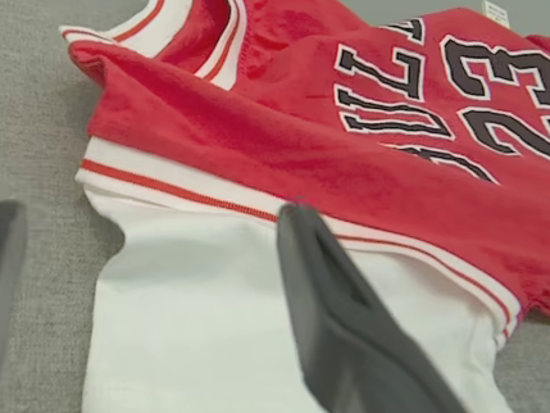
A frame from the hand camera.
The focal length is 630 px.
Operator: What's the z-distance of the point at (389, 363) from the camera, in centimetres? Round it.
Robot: 8
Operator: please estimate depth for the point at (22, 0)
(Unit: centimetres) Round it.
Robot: 32
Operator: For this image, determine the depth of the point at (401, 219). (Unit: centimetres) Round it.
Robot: 25
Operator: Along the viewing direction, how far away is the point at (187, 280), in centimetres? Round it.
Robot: 20
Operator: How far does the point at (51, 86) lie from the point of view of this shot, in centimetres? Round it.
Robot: 26
